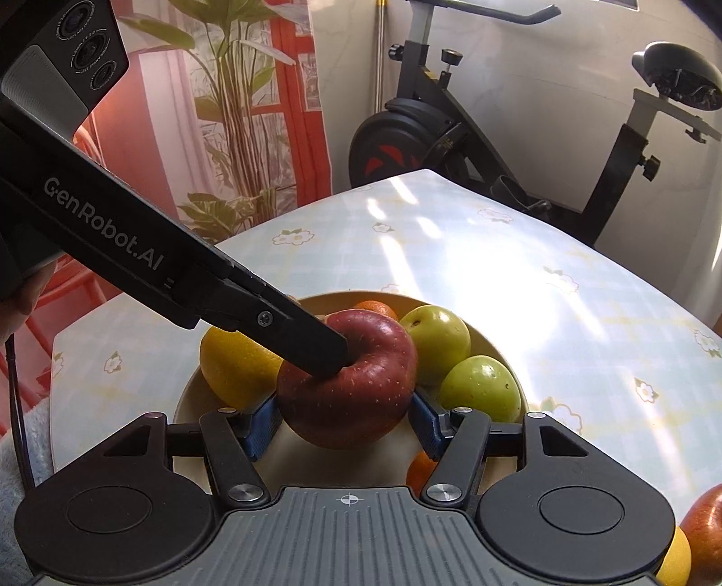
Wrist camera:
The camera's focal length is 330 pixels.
> Distance of pixel (x=494, y=58) from the lens? (Unit: meters) Format: JSON
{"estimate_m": 0.72}
> Where along the depth axis is pixel (x=179, y=432), counting from the camera? (Unit: meters) Format: JSON
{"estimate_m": 0.08}
> How far off is pixel (x=365, y=94) from pixel (x=534, y=97)? (Unit: meters) Format: JSON
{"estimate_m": 0.61}
> Okay, pixel (x=599, y=217) versus pixel (x=534, y=97): which one's closer to the camera? Format: JSON
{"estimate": "pixel (x=599, y=217)"}
